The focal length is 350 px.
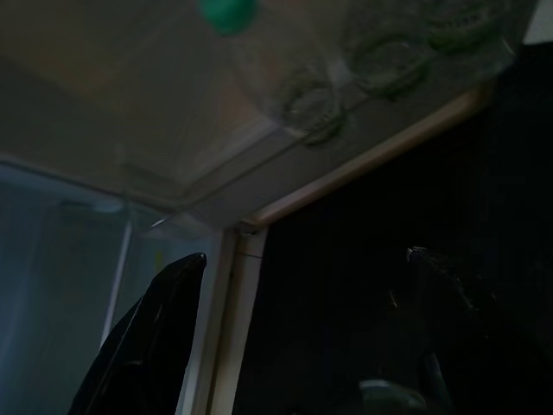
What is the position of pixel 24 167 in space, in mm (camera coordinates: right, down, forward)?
(-262, -38, 359)

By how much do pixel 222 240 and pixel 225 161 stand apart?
347 millimetres

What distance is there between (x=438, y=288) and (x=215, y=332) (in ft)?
2.360

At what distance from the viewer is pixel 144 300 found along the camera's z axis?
81mm

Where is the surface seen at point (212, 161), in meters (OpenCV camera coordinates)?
(-0.078, -0.052, 0.424)

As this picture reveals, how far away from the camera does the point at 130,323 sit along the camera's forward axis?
7.4 cm

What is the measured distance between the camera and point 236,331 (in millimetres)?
752

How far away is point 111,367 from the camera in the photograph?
6.5 cm

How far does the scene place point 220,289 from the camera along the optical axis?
740mm

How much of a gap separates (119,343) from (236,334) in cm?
72.7

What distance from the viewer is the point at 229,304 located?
0.761 meters

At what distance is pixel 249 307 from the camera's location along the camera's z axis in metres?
0.747

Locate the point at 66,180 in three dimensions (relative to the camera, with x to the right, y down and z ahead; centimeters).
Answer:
(-23.7, -2.7, 39.0)

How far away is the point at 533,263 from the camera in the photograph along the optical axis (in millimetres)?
486

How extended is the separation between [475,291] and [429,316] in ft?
0.059

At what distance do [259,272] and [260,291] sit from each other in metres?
0.039

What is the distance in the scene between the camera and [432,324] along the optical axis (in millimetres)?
92
